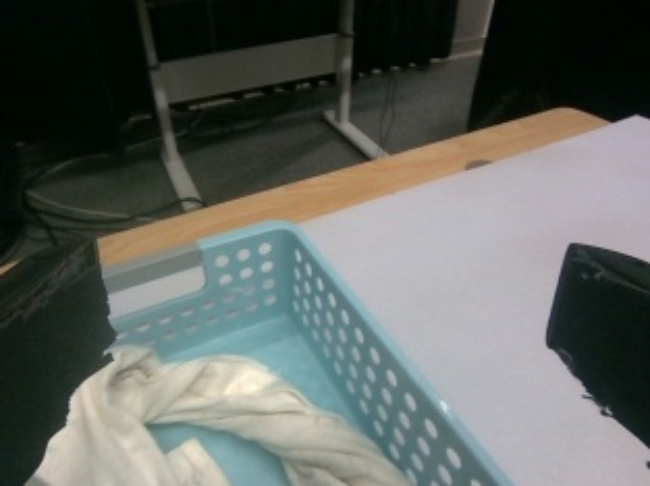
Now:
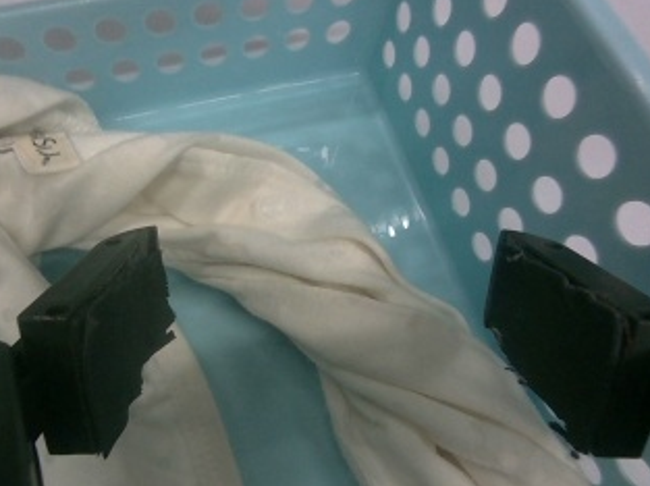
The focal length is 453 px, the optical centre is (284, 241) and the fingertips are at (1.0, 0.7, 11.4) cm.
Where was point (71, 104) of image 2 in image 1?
[150, 354]
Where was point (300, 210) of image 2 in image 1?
[261, 383]
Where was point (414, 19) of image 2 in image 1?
[300, 292]
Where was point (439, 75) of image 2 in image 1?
[314, 313]
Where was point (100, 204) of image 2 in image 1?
[170, 395]
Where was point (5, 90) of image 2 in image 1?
[125, 349]
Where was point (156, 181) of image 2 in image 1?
[194, 380]
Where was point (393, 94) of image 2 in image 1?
[302, 324]
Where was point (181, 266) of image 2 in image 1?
[210, 422]
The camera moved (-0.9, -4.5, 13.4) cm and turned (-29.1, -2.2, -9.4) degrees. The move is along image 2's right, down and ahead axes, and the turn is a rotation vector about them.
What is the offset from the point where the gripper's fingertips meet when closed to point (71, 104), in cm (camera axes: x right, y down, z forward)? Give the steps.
In image 1: (150, 354)
Lens distortion: small
Without the rotation = (150, 354) rotated by (29.1, 2.2, 9.4) degrees = (170, 97)
Shift in x = 170 - 71 = 99 px
Pixels from centre = 170 - 284 = -114 px
Depth = (focal length * move right - pixels from centre * move ahead) / shift = (453 * (-0.9) - (-114) * 13.4) / 99 = (-407.7 - (-1527.6)) / 99 = 1119.9 / 99 = 11.3 cm
Right of the camera = (x - centre x) * depth / focal length = (71 - 284) * 11.3 / 453 = -5.3 cm
Down from the camera = (y - centre y) * depth / focal length = (104 - 241) * 11.3 / 453 = -3.4 cm
Offset = (right, down, depth) - fingertips = (-5.3, -3.4, 11.3) - (1.0, 0.7, 11.4) = (-6.3, -4.1, -0.1) cm
Between the fingers? no
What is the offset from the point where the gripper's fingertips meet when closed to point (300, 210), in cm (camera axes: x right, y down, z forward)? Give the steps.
In image 1: (261, 383)
Lens distortion: small
Without the rotation = (261, 383) rotated by (29.1, 2.2, 9.4) degrees = (276, 144)
Shift in y = 144 - 210 = -66 px
Pixels from centre = 144 - 241 = -97 px
Depth = (focal length * move down - pixels from centre * move ahead) / shift = (453 * (-4.5) - (-97) * 13.4) / (-66) = (-2038.5 - (-1299.8)) / (-66) = -738.7 / (-66) = 11.2 cm
Right of the camera = (x - centre x) * depth / focal length = (300 - 284) * 11.2 / 453 = 0.4 cm
Down from the camera = (y - centre y) * depth / focal length = (210 - 241) * 11.2 / 453 = -0.8 cm
Offset = (right, down, depth) - fingertips = (0.4, -0.8, 11.2) - (1.0, 0.7, 11.4) = (-0.6, -1.5, -0.2) cm
Between the fingers? maybe
